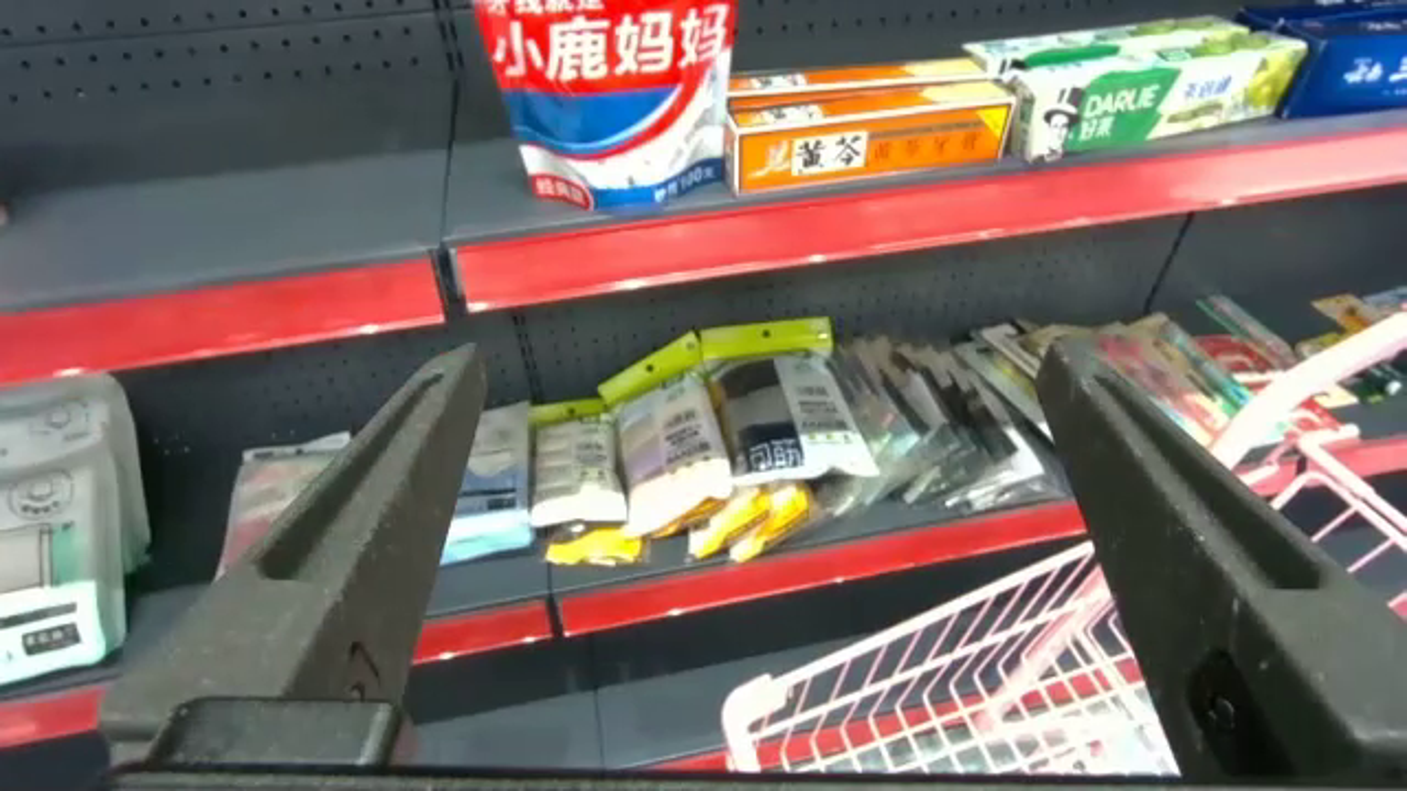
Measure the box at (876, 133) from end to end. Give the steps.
True size: about 19.0 cm
Endpoints: (725, 154), (1011, 116)
Size in pixels = sqrt((1011 - 725)^2 + (154 - 116)^2) = 289 px
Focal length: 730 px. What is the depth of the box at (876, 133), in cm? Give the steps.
Distance from the camera = focal length * true size / size in pixels = 730 * 19.0 / 289 = 48.0 cm
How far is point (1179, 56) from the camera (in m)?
0.502
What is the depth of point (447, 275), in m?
0.445
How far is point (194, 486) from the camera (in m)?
0.836
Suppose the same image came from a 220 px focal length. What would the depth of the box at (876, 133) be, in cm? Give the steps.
Distance from the camera = focal length * true size / size in pixels = 220 * 19.0 / 289 = 14.5 cm
